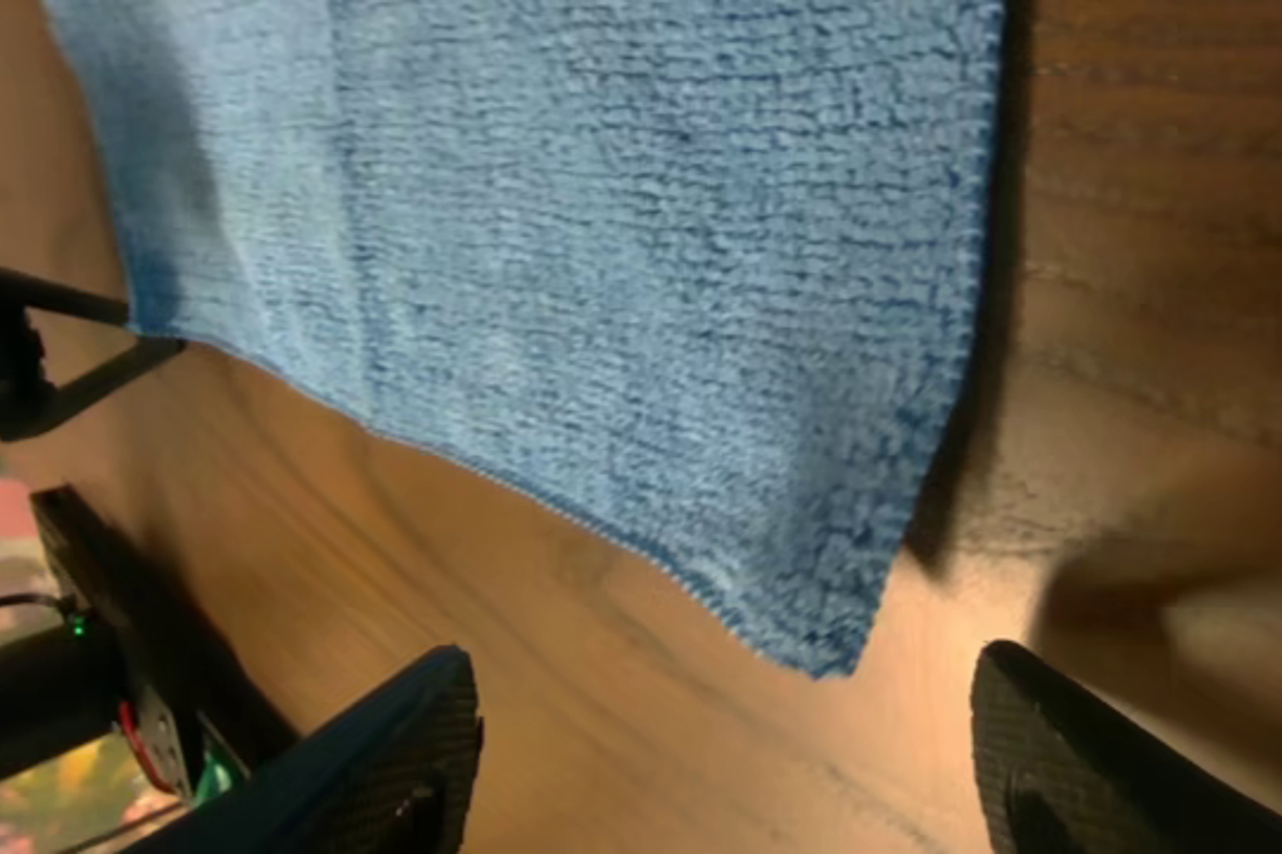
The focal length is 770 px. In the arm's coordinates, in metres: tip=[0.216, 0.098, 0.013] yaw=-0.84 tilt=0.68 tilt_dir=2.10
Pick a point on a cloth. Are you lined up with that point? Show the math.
Cloth: at (575, 226)
Where the gripper would land, going straight down: (785, 648)
Offset right in the image ≈ -0.055 m
Offset up in the image ≈ 0.054 m
Image right, in the arm's axes = (cos(yaw), sin(yaw)) = (cos(-0.84), sin(-0.84)) = (0.667, -0.745)
Image up, in the arm's axes = (-sin(yaw), cos(yaw)) = (0.745, 0.667)
Move = offset right × image right + offset up × image up = -0.055 × (0.667, -0.745) + 0.054 × (0.745, 0.667) = (0.004, 0.077) m
Goal = tip + move = (0.216, 0.098) + (0.004, 0.077) = (0.220, 0.175) m
Distance to move = √(0.004² + 0.077²) = 0.077 m
Lined up (within 0.02 m)? 0.077 ≥ 0.02, so no
